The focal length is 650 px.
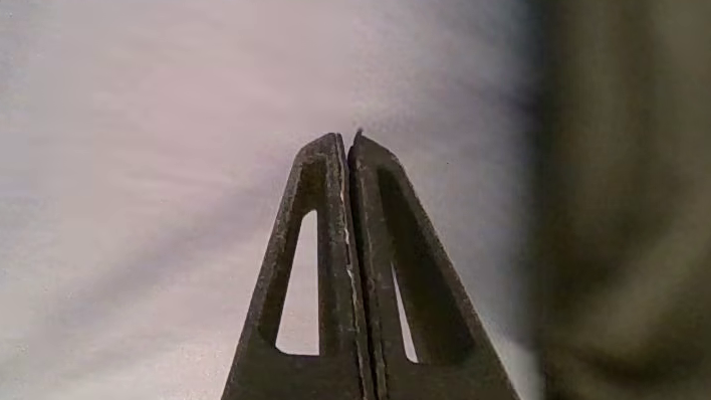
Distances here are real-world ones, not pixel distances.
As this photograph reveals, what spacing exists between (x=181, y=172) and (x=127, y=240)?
1.44 inches

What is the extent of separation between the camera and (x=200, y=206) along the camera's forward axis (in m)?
0.273

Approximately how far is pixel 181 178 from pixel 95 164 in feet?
0.114

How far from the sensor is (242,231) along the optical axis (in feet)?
0.927

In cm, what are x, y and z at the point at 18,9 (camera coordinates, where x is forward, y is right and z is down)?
(22.4, -12.3, -6.9)

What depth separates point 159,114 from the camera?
252 mm

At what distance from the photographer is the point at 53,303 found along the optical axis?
25.5 centimetres

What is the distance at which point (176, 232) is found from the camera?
0.894 ft

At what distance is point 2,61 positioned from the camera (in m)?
0.230

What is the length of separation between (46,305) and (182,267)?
0.057m

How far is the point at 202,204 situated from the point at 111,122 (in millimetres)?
51

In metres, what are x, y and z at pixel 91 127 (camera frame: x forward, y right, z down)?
(0.247, -0.104, -0.029)

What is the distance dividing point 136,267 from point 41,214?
0.044 m

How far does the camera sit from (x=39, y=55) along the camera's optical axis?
0.232 metres

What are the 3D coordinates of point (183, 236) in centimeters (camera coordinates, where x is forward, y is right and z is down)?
(27.4, -7.4, 1.6)

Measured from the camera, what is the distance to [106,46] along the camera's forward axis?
0.764 ft

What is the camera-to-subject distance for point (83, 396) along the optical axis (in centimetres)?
27.3
